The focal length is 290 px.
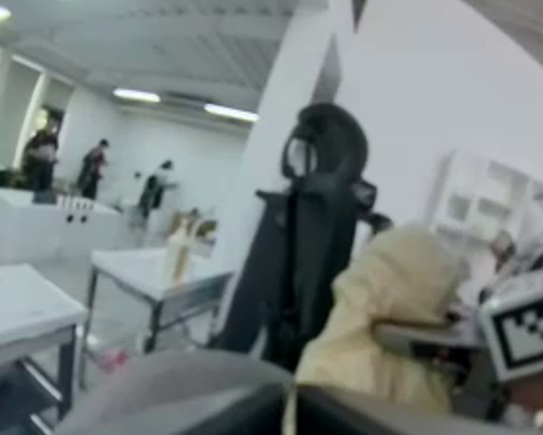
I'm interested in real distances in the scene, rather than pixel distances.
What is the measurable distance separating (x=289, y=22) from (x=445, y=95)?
154.4cm

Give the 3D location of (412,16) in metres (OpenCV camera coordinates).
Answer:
(1.381, -2.039, 2.489)

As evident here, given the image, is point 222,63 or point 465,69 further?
point 222,63

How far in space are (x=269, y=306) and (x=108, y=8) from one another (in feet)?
12.843

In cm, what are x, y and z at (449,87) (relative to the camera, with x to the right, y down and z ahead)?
(161.7, -122.4, 235.3)

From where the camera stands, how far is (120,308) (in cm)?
242.8

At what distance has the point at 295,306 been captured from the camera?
817 millimetres

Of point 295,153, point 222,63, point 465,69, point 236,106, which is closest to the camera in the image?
point 295,153

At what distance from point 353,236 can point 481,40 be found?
318.2 centimetres

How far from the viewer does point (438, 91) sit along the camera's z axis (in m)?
2.379

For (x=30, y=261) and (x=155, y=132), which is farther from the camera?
(x=155, y=132)

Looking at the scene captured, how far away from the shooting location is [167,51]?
12.476 feet

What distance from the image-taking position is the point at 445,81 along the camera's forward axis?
2.364 meters

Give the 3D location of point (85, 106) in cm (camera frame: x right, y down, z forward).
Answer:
(-409.5, -248.8, 578.7)

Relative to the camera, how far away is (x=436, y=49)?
7.888 ft

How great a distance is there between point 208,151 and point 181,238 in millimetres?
4235

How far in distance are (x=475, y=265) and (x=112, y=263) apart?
2596 mm

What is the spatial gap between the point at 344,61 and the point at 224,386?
2.830 m

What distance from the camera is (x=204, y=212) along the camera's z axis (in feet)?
16.889

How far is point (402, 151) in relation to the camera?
2.428m

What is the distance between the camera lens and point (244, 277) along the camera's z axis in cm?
137.0

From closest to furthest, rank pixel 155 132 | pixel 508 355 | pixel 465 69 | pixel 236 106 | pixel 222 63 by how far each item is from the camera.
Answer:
pixel 508 355
pixel 465 69
pixel 222 63
pixel 236 106
pixel 155 132
